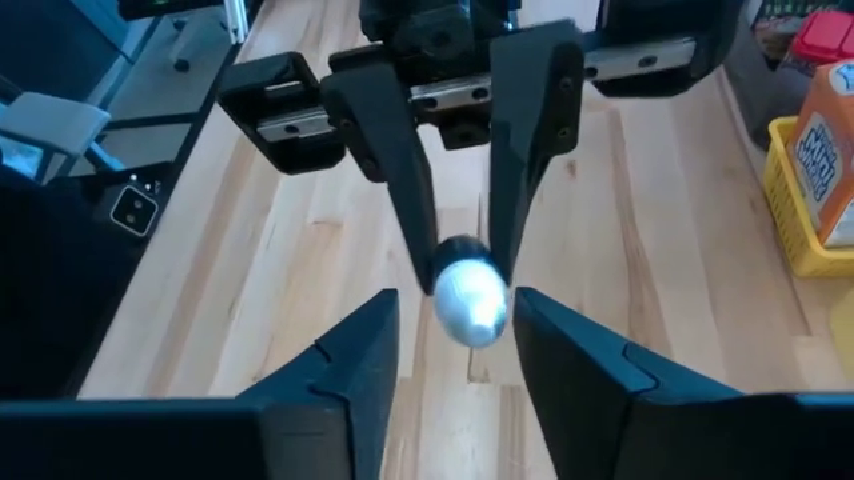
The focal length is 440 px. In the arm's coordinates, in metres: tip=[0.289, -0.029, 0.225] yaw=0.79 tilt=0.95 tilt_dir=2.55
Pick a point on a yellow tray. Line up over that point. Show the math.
Yellow tray: at (817, 262)
Going straight down, the gripper lands at: (465, 311)
Error right in the picture ≈ 0.196 m
Error up in the picture ≈ 0.090 m
Picture right, in the arm's axes = (cos(yaw), sin(yaw)) = (cos(0.79), sin(0.79)) = (0.704, 0.710)
Picture up, in the arm's axes = (-sin(yaw), cos(yaw)) = (-0.710, 0.704)
Move = error right * picture right + error up * picture up = 0.196 * (0.704, 0.710) + 0.090 * (-0.710, 0.704) = (0.074, 0.203) m
New position = tip + move = (0.289, -0.029) + (0.074, 0.203) = (0.363, 0.174) m
Length of the move = sqrt(0.074^2 + 0.203^2) = 0.216 m
Lined up to begin with (within 0.02 m)? 0.216 >= 0.02, so no
